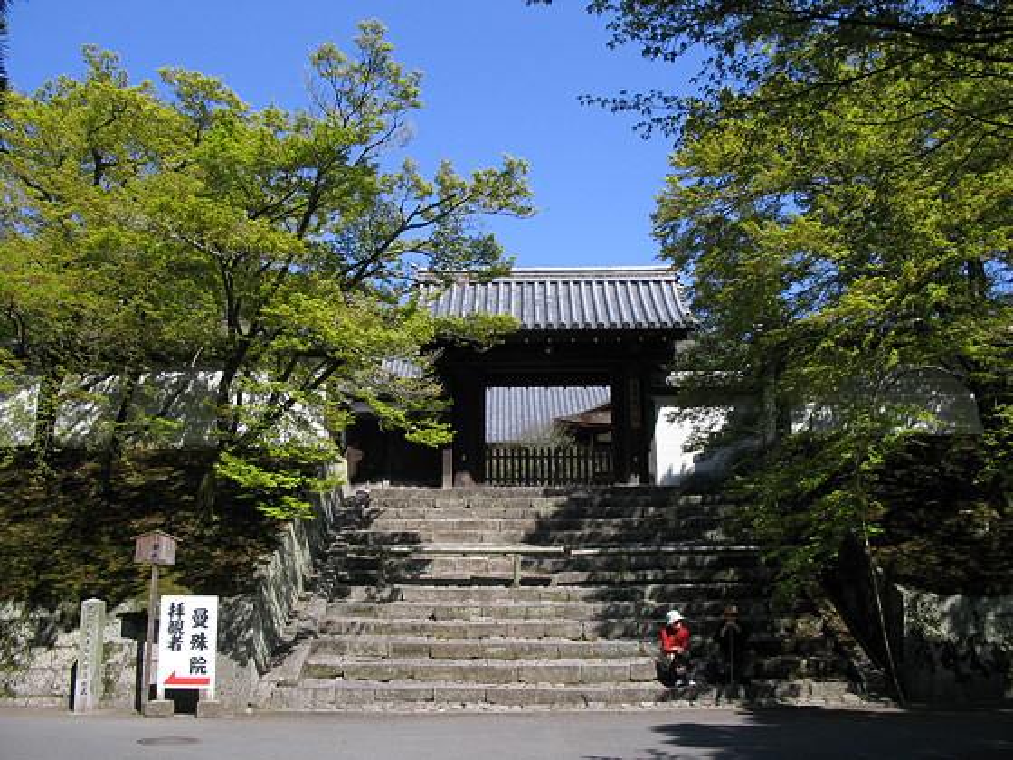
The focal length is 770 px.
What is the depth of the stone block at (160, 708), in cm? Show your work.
Opposite edges: (142, 708), (174, 708)
True size ≈ 35.3 cm
Size in the image = 174 - 142 = 32 px
Depth = focal length × true size / size in the image = 770 × 35.3 / 32 = 849.4 cm
